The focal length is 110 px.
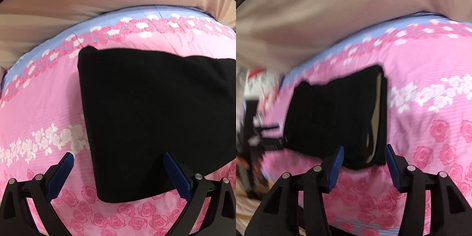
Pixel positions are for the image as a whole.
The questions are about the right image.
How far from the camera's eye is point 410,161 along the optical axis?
134mm

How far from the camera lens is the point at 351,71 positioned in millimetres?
283

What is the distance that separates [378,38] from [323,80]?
8.93 inches

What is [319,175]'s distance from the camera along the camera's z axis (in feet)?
0.24

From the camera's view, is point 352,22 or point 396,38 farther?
point 352,22

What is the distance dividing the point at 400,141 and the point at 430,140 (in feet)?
0.16

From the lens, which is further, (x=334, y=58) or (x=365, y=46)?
(x=334, y=58)

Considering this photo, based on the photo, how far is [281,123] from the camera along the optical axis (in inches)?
18.69

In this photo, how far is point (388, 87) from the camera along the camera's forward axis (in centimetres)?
20.3

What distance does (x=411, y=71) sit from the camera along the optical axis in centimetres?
18.1

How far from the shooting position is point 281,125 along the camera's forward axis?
0.46 meters

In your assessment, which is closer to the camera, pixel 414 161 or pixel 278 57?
pixel 414 161

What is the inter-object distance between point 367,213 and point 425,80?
0.836 ft

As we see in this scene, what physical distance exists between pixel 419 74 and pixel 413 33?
17.3 centimetres

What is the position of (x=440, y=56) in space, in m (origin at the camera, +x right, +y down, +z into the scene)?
(0.176, -0.131, 0.156)

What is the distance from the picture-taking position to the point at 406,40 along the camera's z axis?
0.724 feet

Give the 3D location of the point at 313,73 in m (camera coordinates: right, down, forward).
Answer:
(-0.173, -0.184, 0.428)
